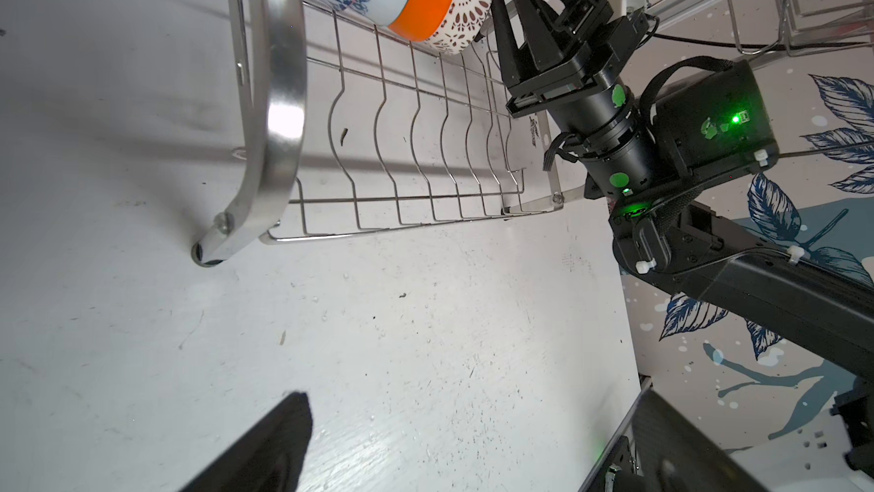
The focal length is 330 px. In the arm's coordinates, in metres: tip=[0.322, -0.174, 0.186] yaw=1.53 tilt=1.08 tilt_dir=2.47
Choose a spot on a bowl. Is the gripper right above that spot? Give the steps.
Bowl: pixel (467, 15)
Where the gripper would land: (257, 371)
Gap right in the image: about 0.057 m
Gap up in the image: about 0.221 m
Image right, in the arm's axes = (cos(yaw), sin(yaw)) = (cos(1.53), sin(1.53)) = (0.041, 0.999)
Image up, in the arm's axes = (-sin(yaw), cos(yaw)) = (-0.999, 0.041)
Move = gap right * image right + gap up * image up = 0.057 * (0.041, 0.999) + 0.221 * (-0.999, 0.041) = (-0.218, 0.066) m
Goal = tip + move = (0.322, -0.174) + (-0.218, 0.066) = (0.104, -0.108) m
Distance to move = sqrt((-0.218)^2 + 0.066^2) = 0.228 m
Lined up (within 0.02 m)? 0.228 >= 0.02, so no
